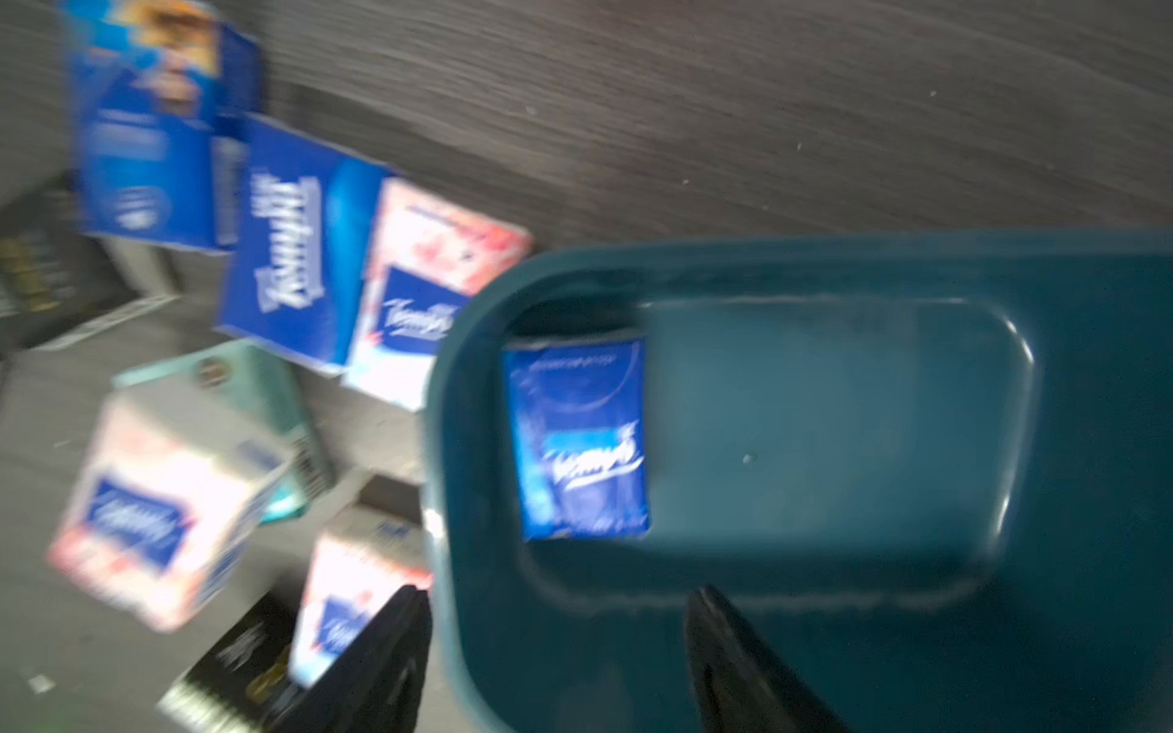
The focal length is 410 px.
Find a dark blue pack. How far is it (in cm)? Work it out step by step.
Position in the image: (576, 385)
Opposite edges: (573, 343), (580, 537)
Apparent size = √((580 - 573)² + (537 - 343)²) = 194 px
Actual size ≈ 7.0 cm
Depth = focal length × actual size / apparent size = 410 × 7.0 / 194 = 14.8 cm
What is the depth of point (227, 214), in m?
0.15
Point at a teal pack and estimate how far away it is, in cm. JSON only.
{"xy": [234, 370], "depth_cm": 16.6}
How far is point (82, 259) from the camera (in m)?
0.16
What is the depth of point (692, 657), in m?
0.09
